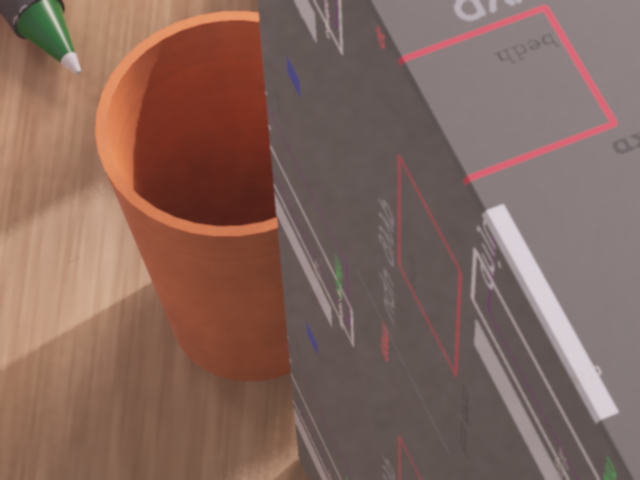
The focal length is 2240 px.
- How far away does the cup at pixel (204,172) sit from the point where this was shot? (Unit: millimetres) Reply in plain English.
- The distance from the camera to the cup at pixel (204,172) is 665 mm.
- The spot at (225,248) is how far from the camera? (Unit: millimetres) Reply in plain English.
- The distance between the lens and the spot at (225,248) is 588 mm.
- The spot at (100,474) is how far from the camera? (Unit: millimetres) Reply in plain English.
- The spot at (100,474) is at a depth of 660 mm.
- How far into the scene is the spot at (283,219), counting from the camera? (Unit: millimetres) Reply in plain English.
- The distance between the lens and the spot at (283,219) is 538 mm.
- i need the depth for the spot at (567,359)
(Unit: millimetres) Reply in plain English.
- In this image, the depth of the spot at (567,359) is roughly 344 mm.
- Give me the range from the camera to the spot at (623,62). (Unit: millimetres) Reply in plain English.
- The spot at (623,62) appears at a camera distance of 373 mm.
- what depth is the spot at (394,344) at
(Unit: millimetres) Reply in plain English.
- The spot at (394,344) appears at a camera distance of 464 mm.
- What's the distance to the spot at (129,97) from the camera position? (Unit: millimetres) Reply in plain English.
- The z-distance from the camera to the spot at (129,97) is 616 mm.
